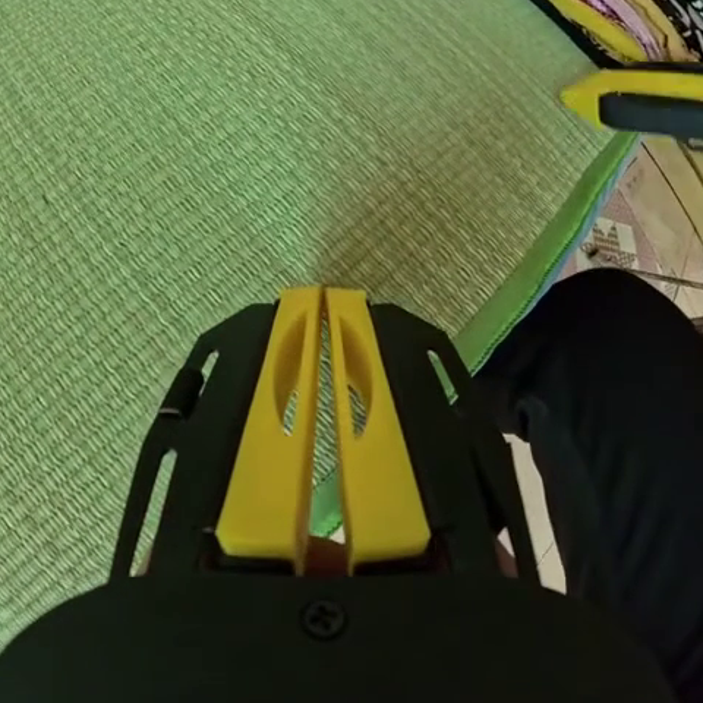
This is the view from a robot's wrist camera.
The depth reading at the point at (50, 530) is 0.120m.
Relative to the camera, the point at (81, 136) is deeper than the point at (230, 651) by 0.090m.
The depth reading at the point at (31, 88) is 0.129m.
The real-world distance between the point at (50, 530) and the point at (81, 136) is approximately 0.161m.
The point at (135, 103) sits 0.146m from the camera.
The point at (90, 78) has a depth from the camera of 0.139m.
